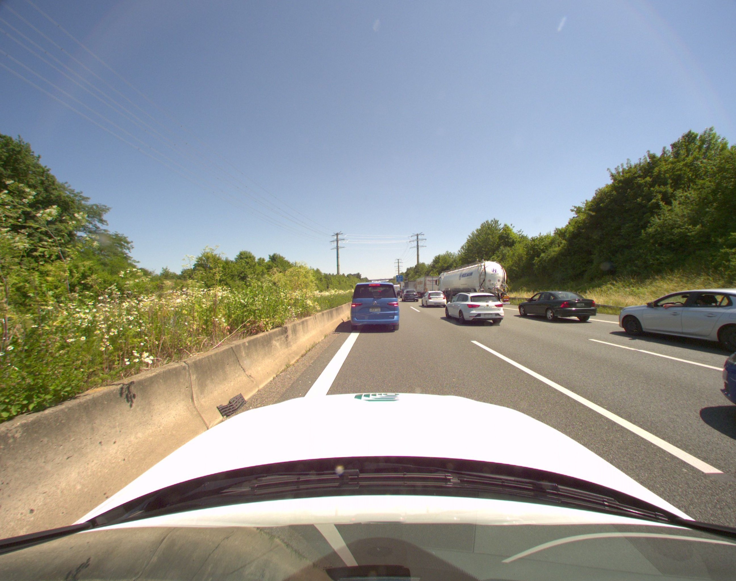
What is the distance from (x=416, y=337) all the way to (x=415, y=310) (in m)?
12.3

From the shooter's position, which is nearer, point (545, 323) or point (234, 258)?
point (545, 323)

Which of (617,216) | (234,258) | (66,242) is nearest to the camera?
(66,242)

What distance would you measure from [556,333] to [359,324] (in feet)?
22.5

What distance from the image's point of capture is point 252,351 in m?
4.48

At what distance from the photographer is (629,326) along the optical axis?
885cm

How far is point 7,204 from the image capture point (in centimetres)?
220

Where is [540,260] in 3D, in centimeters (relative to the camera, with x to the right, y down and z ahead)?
(2058, -347, 3379)

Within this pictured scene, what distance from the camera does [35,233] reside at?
1.96 metres

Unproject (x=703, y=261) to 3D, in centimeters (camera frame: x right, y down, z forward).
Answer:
(2109, -169, 1758)

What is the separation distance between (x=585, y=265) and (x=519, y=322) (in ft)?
72.2

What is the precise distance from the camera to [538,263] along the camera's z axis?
111 ft

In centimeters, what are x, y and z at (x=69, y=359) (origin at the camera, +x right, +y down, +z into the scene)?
(-243, 56, 221)

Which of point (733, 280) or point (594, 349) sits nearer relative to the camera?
point (594, 349)

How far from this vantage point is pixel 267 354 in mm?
4974

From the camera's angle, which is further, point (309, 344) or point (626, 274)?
point (626, 274)

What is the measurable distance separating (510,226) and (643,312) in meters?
50.7

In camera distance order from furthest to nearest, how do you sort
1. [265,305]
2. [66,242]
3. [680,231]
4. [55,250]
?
[680,231], [265,305], [66,242], [55,250]

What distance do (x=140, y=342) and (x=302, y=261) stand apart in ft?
21.0

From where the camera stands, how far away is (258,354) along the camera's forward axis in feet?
15.2

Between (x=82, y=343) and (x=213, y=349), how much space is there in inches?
60.4

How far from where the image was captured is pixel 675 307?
7.53m

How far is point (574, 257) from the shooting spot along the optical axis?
95.1 feet
